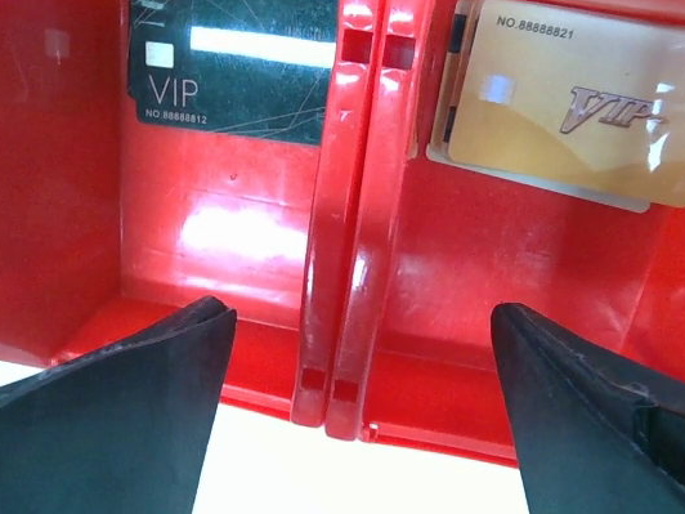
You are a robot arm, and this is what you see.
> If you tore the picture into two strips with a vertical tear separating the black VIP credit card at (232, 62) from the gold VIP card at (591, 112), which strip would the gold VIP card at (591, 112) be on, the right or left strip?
right
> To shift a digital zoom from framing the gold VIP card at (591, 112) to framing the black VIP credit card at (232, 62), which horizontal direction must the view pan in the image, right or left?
left
